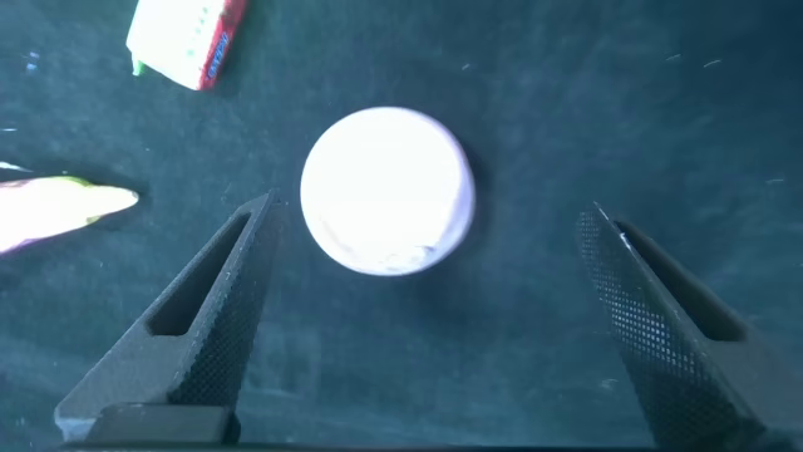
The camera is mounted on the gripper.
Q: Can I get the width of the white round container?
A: Somewhere near 0.06 m.
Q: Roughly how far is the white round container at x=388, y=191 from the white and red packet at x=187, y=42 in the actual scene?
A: That's roughly 0.10 m.
